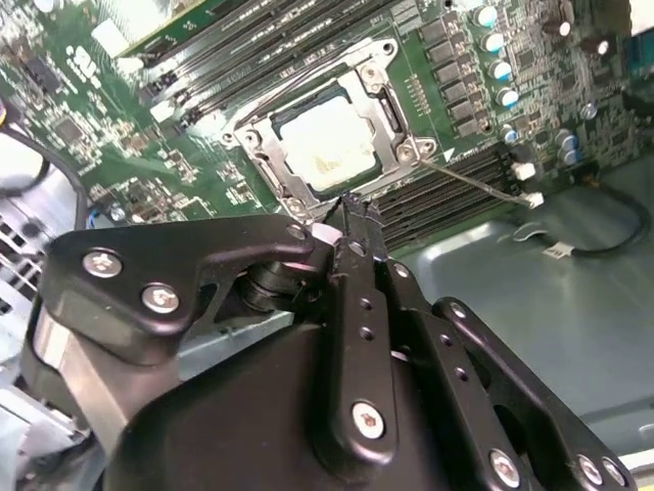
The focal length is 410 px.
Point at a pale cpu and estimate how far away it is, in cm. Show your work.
Location: (325, 141)
Edge pixels: (288, 164), (367, 125)
Span in the image = sqrt((367 - 288)^2 + (164 - 125)^2) = 88 px
Physical span ≈ 4.7 cm
Depth = focal length * physical span / span in the image = 410 * 4.7 / 88 = 21.9 cm
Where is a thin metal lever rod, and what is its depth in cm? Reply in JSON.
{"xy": [481, 186], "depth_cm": 23.3}
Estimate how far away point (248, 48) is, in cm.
19.2
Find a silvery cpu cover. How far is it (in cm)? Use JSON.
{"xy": [268, 153], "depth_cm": 21.7}
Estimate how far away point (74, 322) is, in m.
0.066
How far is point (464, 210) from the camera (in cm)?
24.2
